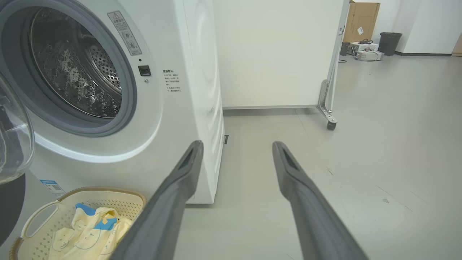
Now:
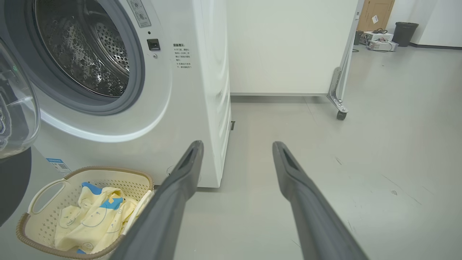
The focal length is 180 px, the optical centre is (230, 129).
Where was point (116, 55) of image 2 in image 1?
[110, 76]
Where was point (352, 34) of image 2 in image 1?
[336, 48]
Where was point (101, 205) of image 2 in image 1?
[95, 226]
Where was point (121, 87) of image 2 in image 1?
[115, 106]
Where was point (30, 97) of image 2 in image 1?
[26, 123]
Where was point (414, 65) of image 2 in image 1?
[400, 73]
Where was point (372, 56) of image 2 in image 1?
[359, 65]
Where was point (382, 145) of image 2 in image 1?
[372, 153]
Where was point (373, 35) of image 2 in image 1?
[359, 46]
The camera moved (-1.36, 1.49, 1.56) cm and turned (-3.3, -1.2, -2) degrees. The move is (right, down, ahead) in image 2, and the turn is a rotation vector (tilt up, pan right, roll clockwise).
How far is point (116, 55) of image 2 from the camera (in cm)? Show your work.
Same point in image 1: (110, 76)
Lens distortion: small
Without the rotation = (110, 76) rotated by (3.3, 1.2, 2) degrees = (115, 61)
Parallax in y = 61 - 55 = 6 px, too small to triangulate
Depth: about 61.8 cm
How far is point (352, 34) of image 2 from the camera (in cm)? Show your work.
Same point in image 1: (336, 48)
Lens distortion: small
Without the rotation = (336, 48) rotated by (3.3, 1.2, 2) degrees = (347, 38)
Parallax in x = 347 - 352 = -5 px, too small to triangulate
Depth: about 79.8 cm
